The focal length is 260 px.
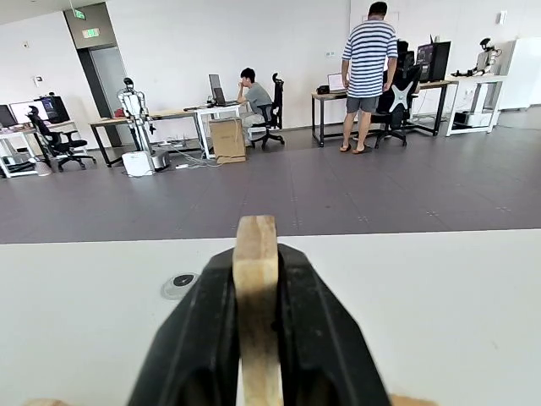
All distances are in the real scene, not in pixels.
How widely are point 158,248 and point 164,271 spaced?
7.1cm

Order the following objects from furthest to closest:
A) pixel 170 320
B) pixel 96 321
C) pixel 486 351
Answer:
pixel 96 321
pixel 486 351
pixel 170 320

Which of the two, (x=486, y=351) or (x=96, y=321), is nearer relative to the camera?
(x=486, y=351)

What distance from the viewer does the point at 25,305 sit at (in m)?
0.352

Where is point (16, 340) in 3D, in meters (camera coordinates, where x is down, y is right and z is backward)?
(0.137, -0.298, -0.300)

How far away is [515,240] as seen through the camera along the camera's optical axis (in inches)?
13.36

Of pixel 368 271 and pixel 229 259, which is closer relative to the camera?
pixel 229 259

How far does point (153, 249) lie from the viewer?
43.1cm

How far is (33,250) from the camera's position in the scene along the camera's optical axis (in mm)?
482

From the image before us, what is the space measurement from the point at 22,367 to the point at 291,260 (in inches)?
13.95

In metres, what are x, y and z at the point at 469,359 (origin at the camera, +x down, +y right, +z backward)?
(0.115, 0.177, -0.221)

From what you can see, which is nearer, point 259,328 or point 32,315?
point 259,328

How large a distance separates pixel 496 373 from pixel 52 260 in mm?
609

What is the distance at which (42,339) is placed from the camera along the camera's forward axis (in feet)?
0.978

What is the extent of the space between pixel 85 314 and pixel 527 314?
0.493 m

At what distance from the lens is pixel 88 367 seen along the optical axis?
0.849 ft

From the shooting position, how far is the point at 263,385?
8.3 cm

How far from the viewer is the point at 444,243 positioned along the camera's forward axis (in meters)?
0.353

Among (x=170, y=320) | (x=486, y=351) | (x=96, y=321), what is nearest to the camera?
(x=170, y=320)

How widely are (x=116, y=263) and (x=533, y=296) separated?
54.1 centimetres

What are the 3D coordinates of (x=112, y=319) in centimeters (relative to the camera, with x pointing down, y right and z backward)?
(11.3, -18.6, -31.3)

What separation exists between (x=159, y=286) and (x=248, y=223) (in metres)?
0.307

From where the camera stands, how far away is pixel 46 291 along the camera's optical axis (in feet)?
1.231
